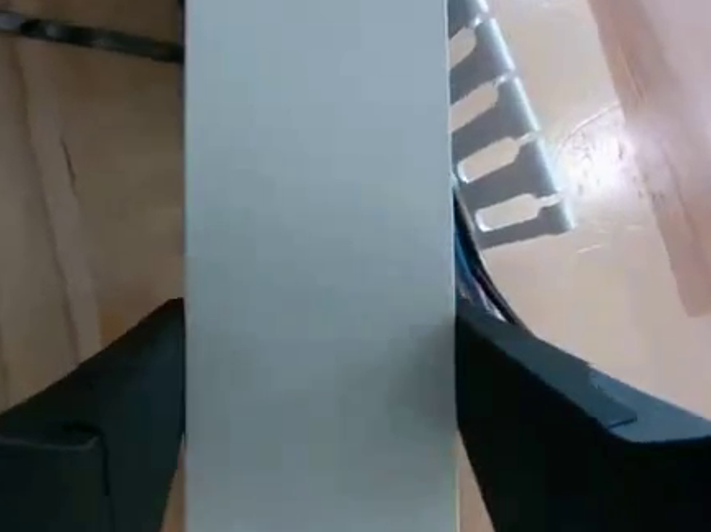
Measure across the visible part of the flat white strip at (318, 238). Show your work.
Real span: about 4.3 cm
Edges: (185, 240), (450, 238)
Apparent span = sqrt((450 - 185)^2 + (240 - 238)^2) = 265 px
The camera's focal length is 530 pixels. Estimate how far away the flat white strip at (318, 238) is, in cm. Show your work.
Distance = focal length * real span / apparent span = 530 * 4.3 / 265 = 8.6 cm
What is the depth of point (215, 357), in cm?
8.6
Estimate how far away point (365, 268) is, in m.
0.086
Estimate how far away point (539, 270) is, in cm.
15.7
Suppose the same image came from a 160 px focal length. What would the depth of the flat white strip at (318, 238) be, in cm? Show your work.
Distance = focal length * real span / apparent span = 160 * 4.3 / 265 = 2.6 cm
